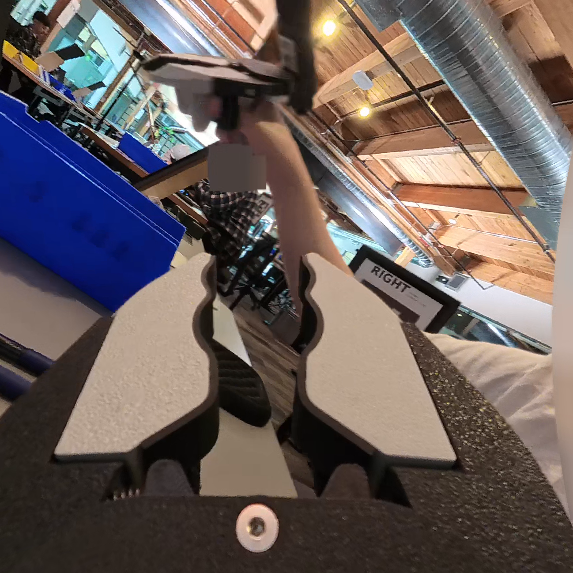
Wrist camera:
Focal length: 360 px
Prompt: Can you see whether the bin seen at 20,185 or the point at 313,348 is farther from the camera?
Response: the bin seen at 20,185

Prompt: What's the distance from my viewpoint to the point at 306,69? Roughly is fine. Write numbers in words.
Response: three hundred seventy-five millimetres

Prompt: What's farther from the viewpoint: the point at 428,95 or the point at 220,211?
Response: the point at 428,95

Prompt: How much distance lies between the bin seen at 20,185 and the point at 220,211, point to point? Roughly is fine. Write numbers in words.
Response: one thousand eight hundred sixty-one millimetres

